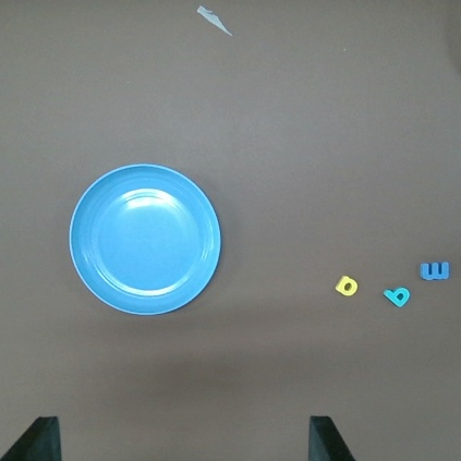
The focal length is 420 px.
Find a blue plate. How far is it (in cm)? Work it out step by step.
Pixel: (145, 237)
Endpoints: (70, 239), (219, 239)
Size in pixels = 219 - 70 = 149 px
Physical size ≈ 19.5 cm
Distance from the camera = focal length · physical size / size in pixels = 420 · 19.5 / 149 = 55.0 cm
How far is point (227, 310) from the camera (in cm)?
58.8
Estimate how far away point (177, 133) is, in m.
0.56
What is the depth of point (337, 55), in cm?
54.6
